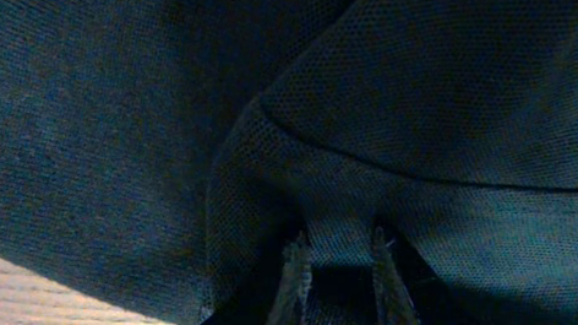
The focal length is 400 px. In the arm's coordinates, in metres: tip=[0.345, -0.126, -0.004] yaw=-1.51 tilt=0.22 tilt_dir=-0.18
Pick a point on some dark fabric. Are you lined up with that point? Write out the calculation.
Dark fabric: at (331, 57)
Going straight down, the gripper lands at: (336, 236)
Error right in the picture: about -0.001 m
Error up in the picture: about 0.045 m
Picture right, in the arm's axes = (cos(yaw), sin(yaw)) = (cos(-1.51), sin(-1.51)) = (0.061, -0.998)
Picture up, in the arm's axes = (-sin(yaw), cos(yaw)) = (0.998, 0.061)
Move = error right * picture right + error up * picture up = -0.001 * (0.061, -0.998) + 0.045 * (0.998, 0.061) = (0.045, 0.004) m
Goal = tip + move = (0.345, -0.126) + (0.045, 0.004) = (0.390, -0.122) m
Distance to move = sqrt(0.045^2 + 0.004^2) = 0.045 m
Lined up (within 0.02 m)? 0.045 >= 0.02, so no
